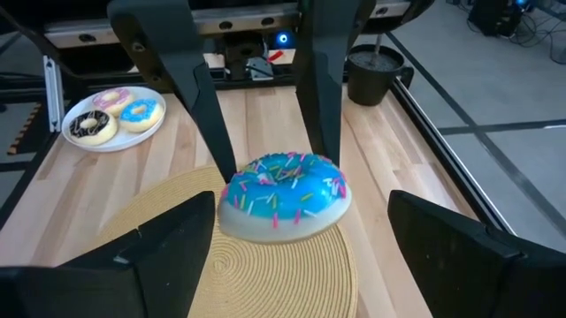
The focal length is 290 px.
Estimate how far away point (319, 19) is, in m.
0.116
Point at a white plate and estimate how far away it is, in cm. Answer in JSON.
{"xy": [125, 140], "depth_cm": 54.3}
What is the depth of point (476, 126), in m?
1.942
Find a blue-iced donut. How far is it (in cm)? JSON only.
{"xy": [286, 199], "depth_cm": 8.7}
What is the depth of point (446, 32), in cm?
309.1
